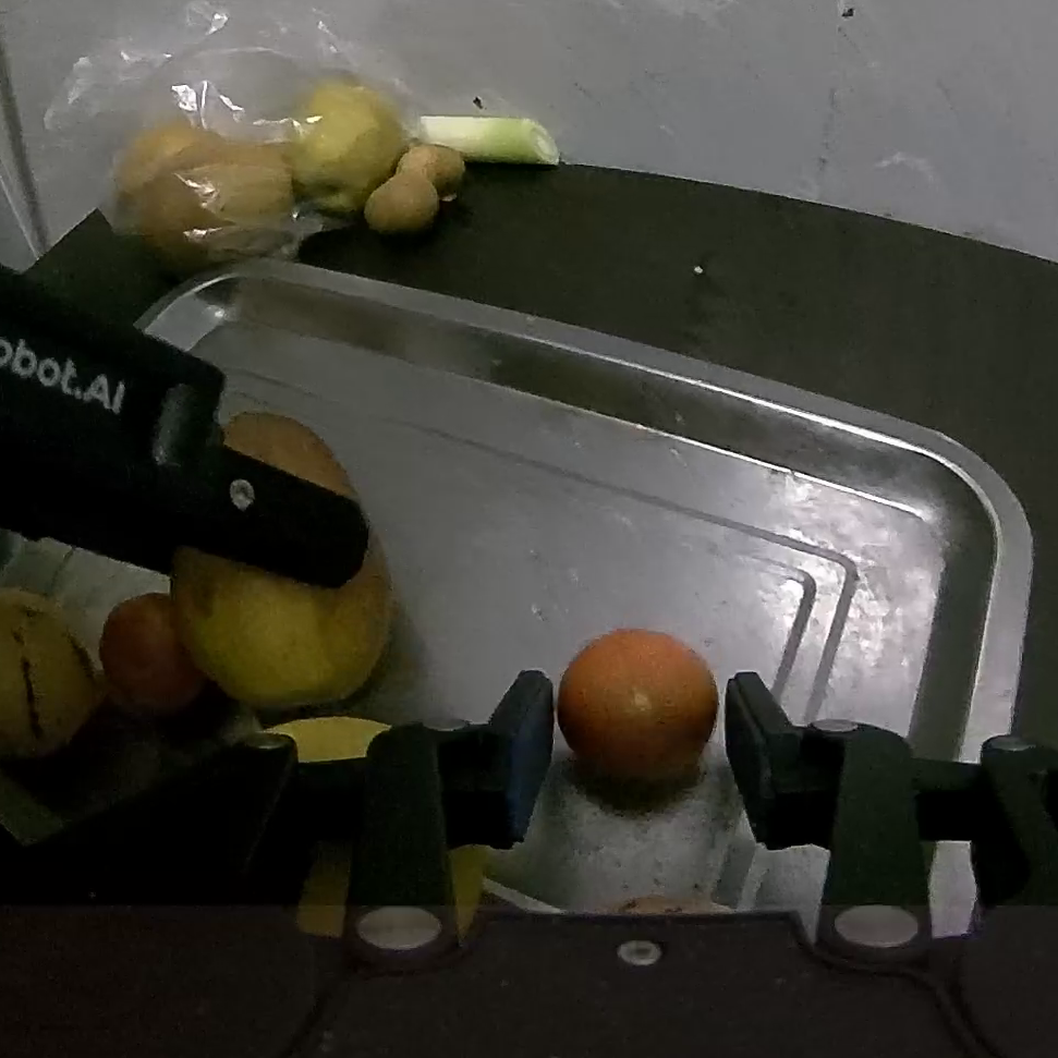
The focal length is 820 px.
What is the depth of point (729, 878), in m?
0.16
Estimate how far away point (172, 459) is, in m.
0.09
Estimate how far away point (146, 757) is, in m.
0.17
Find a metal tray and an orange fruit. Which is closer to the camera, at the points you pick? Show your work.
Metal tray: at (554, 486), depth ≈ 22.7 cm
Orange fruit: at (639, 702), depth ≈ 14.3 cm
Depths: 14.3 < 22.7
Closer to the camera: orange fruit
